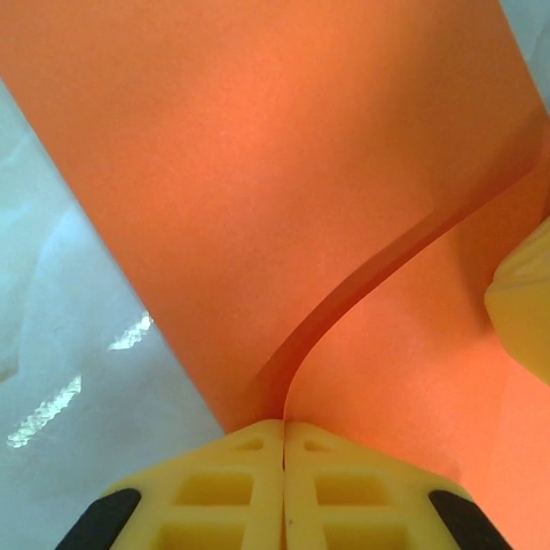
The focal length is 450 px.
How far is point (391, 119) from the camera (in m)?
0.09
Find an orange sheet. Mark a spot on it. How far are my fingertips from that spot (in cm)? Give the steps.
Where the fingertips would meet: pixel (285, 443), depth ~ 9.4 cm
Orange sheet: pixel (261, 154), depth ~ 8.9 cm
Ahead = object depth - fingertip depth = 8.9 - 9.4 = -0.5 cm
Right of the fingertips ~ -0.5 cm
Down from the fingertips ~ -5.9 cm
Distance = sqrt(ahead**2 + right**2 + down**2) = sqrt((-0.5)**2 + (-0.5)**2 + (-5.9)**2) = 5.9 cm
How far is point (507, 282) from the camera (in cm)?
8.4
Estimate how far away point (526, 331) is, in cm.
7.9
